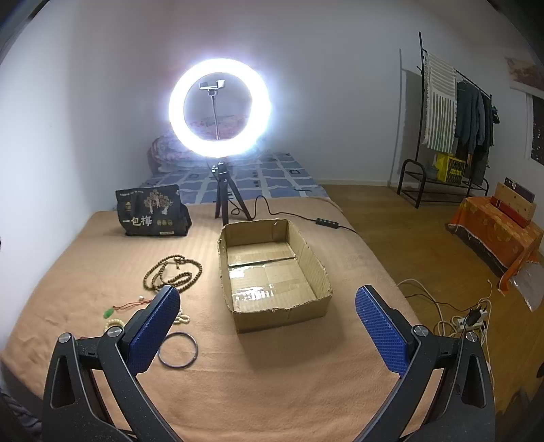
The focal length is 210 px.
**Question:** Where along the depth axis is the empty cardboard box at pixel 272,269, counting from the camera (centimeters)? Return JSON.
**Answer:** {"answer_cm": 43.8}

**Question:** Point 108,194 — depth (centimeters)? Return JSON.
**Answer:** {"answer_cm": 75.8}

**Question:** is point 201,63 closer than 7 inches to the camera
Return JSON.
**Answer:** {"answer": false}

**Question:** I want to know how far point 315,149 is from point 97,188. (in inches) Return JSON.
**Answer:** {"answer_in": 64.6}

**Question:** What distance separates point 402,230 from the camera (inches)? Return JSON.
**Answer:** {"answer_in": 47.0}

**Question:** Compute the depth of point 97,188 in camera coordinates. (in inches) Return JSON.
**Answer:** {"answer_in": 26.5}

